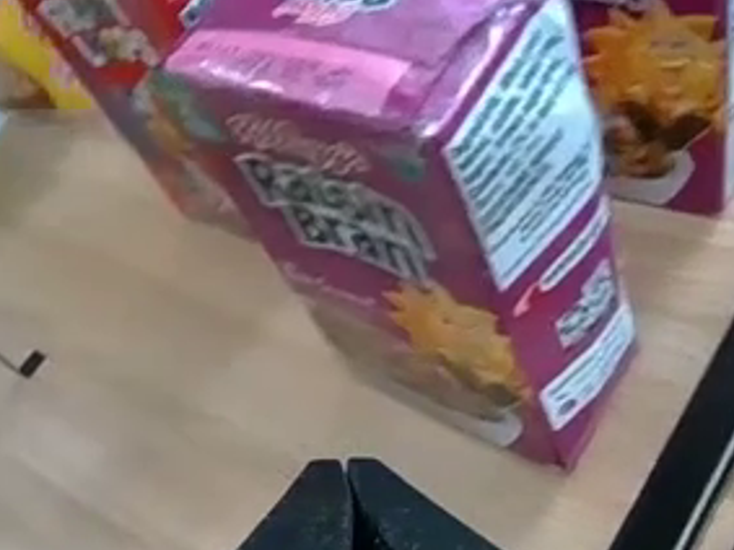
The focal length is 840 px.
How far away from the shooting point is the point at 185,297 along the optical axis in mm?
301

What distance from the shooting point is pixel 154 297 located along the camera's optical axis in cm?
30.7

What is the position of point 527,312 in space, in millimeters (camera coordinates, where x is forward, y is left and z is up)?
(170, -31, -8)

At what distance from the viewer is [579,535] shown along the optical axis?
0.21 metres

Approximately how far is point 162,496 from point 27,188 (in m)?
0.17

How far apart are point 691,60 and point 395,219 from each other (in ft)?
0.31

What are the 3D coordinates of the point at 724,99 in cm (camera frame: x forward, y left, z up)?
(21.5, -8.4, 4.1)

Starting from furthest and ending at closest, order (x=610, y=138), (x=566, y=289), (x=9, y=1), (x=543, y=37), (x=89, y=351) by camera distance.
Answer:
(x=9, y=1)
(x=89, y=351)
(x=610, y=138)
(x=566, y=289)
(x=543, y=37)

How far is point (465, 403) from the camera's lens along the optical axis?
21.5 cm

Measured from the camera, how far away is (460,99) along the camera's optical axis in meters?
0.14

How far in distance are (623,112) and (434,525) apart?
175mm

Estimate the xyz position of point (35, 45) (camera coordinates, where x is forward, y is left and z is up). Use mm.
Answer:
(363, 146, 100)

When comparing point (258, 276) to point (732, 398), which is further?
point (258, 276)

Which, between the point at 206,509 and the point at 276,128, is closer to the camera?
the point at 276,128

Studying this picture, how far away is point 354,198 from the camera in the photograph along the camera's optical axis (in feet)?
0.53

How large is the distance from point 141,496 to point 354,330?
26.4cm

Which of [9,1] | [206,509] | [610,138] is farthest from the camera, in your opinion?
[206,509]

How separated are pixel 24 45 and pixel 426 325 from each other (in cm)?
25.9

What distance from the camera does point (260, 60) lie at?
0.15 m

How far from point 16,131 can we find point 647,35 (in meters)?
0.31

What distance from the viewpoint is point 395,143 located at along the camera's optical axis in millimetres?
137

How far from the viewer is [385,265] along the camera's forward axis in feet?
0.58

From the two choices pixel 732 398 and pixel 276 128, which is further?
pixel 732 398
